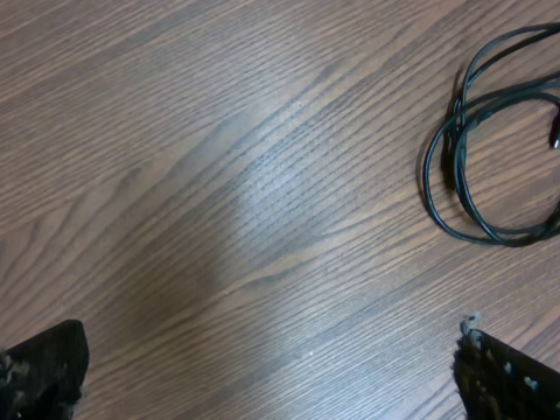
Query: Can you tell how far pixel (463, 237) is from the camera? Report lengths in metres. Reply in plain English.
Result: From where the picture was taken, pixel (463, 237) is about 0.328 m away.
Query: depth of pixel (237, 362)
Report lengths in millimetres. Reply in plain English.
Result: The depth of pixel (237, 362) is 312 mm.
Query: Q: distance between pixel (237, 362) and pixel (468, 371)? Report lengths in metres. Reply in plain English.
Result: The segment joining pixel (237, 362) and pixel (468, 371) has a length of 0.251 m.
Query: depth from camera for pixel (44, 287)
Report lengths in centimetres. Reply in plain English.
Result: Relative to the camera, pixel (44, 287) sits at a depth of 29.3 cm.
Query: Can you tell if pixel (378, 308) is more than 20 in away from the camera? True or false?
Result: False.
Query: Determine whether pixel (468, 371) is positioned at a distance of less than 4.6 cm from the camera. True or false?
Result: False.
